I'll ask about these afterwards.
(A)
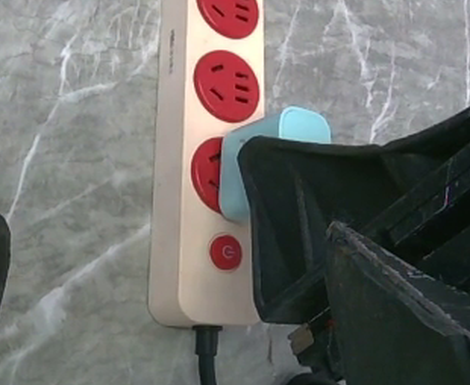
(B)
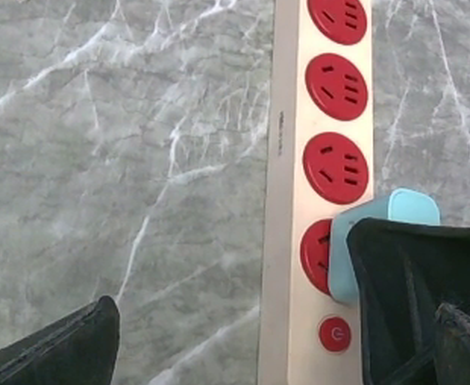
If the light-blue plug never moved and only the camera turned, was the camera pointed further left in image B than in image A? Yes
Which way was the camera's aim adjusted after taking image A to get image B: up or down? Up
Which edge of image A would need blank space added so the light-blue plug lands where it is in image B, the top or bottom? Top
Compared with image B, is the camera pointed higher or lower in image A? Lower
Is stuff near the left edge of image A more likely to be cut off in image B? No
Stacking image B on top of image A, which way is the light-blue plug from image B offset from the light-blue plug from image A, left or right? Right
